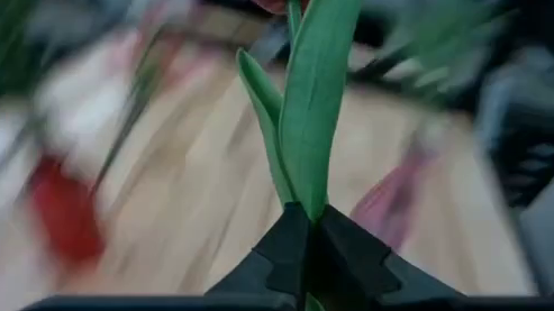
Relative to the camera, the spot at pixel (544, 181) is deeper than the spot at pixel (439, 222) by 26 cm.
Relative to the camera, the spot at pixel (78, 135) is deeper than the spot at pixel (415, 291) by 43 cm.
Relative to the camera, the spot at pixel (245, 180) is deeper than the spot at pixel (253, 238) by 7 cm.
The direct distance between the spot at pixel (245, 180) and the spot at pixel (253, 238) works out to 9 cm.
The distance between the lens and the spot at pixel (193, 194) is 44 cm.
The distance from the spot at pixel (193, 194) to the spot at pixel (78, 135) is 19 cm.
